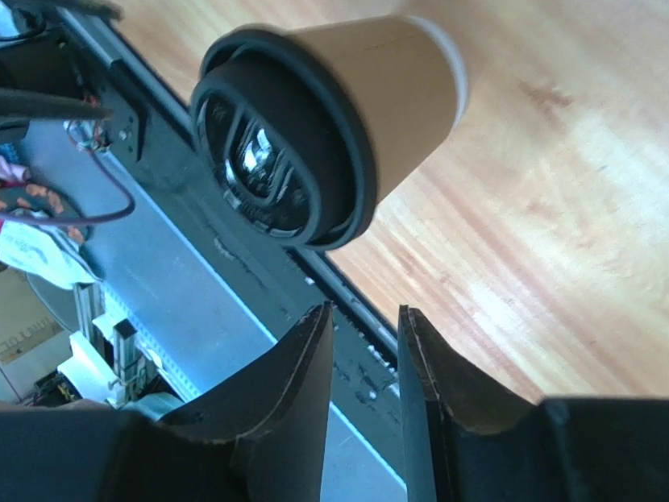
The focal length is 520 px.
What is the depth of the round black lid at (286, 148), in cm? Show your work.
Physical size ≈ 8.4 cm
Opposite edges: (228, 35), (336, 246)
Size in the image = √((336 - 228)² + (246 - 35)²) = 237 px
Distance = focal length × physical size / size in the image = 520 × 8.4 / 237 = 18.4 cm
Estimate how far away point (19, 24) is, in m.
0.501
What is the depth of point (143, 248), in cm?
62.7
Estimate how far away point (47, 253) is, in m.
0.820
